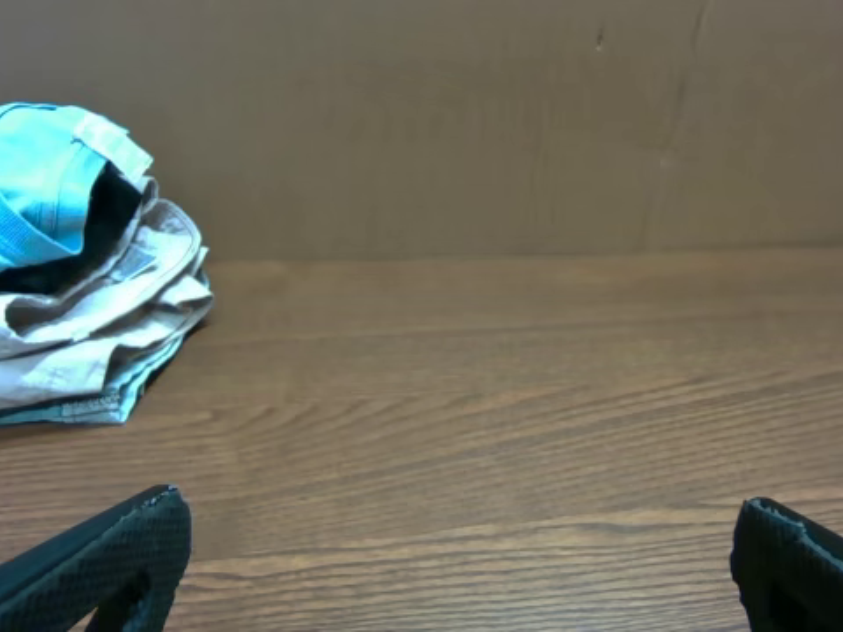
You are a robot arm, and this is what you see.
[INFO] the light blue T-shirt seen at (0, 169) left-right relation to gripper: left
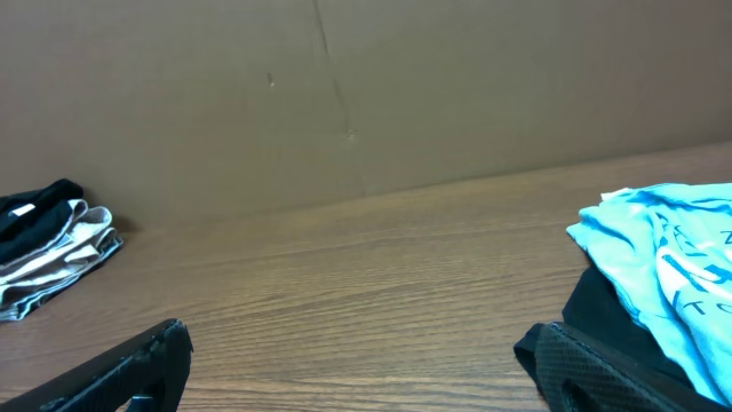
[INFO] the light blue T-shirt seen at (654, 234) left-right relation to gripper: right
